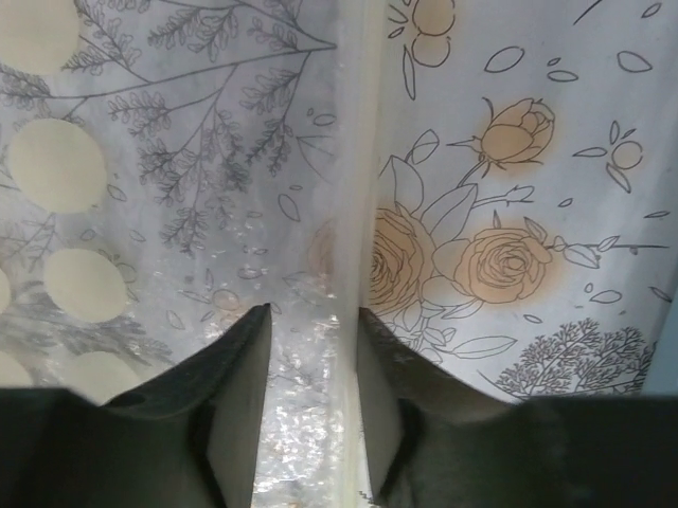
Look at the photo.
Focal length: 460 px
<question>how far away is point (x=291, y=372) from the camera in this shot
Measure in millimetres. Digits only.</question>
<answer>168</answer>
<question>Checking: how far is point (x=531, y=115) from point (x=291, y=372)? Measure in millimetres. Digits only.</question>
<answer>115</answer>
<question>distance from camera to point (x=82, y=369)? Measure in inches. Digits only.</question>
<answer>7.0</answer>
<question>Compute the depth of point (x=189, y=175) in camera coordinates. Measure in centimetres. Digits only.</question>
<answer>13.9</answer>
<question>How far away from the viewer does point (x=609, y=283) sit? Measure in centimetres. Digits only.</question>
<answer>14.1</answer>
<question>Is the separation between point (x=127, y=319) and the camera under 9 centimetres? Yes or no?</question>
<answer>No.</answer>
